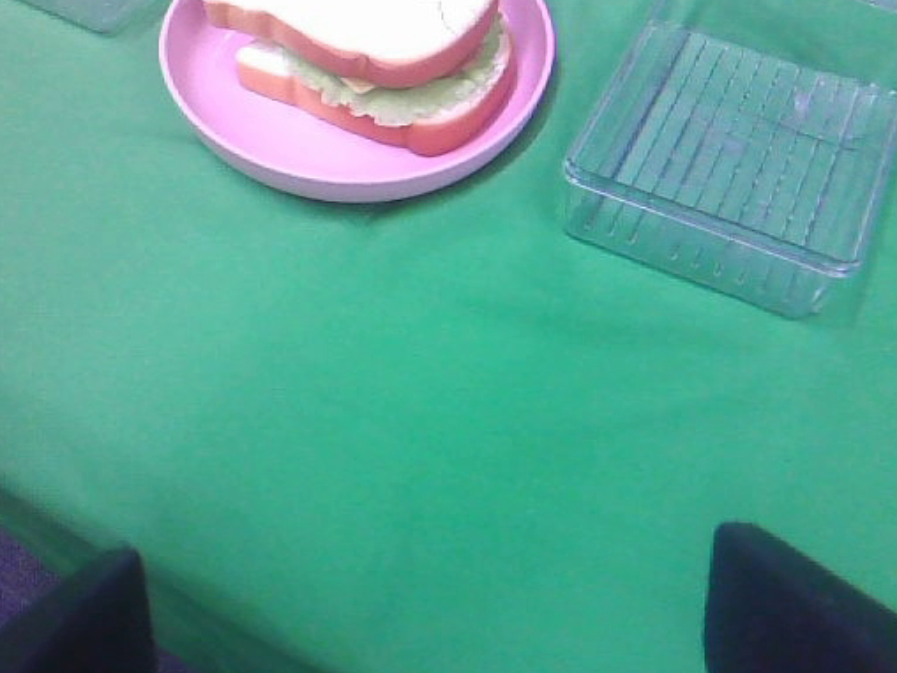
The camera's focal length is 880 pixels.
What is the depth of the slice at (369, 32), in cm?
45.5
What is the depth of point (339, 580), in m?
0.34
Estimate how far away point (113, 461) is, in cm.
37.2
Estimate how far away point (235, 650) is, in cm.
35.7
